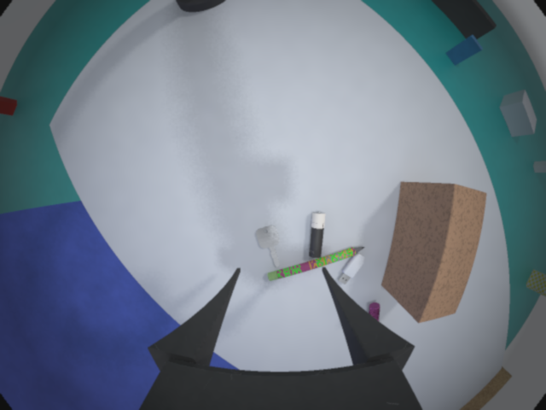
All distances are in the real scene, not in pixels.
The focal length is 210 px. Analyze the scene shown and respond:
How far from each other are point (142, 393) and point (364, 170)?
602 mm

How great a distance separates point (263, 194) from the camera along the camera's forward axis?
0.225 meters

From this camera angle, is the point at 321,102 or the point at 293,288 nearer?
the point at 321,102

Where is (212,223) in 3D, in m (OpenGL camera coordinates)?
(-0.069, -0.021, -0.229)

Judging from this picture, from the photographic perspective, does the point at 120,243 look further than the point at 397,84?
Yes

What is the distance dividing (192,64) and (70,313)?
0.542m

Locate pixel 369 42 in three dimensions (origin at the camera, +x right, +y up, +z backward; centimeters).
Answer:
(13.4, 22.5, -20.0)

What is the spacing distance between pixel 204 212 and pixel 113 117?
0.200 meters

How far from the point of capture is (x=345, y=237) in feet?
0.756

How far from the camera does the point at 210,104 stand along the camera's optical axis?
8.39 inches

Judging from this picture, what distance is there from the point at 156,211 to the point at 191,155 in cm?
8.2

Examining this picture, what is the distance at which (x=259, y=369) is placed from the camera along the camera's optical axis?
256 millimetres

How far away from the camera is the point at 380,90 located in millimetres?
209

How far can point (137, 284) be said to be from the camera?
19.94 inches

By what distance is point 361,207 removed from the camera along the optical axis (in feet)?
0.743

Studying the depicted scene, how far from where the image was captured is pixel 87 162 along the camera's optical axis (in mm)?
219
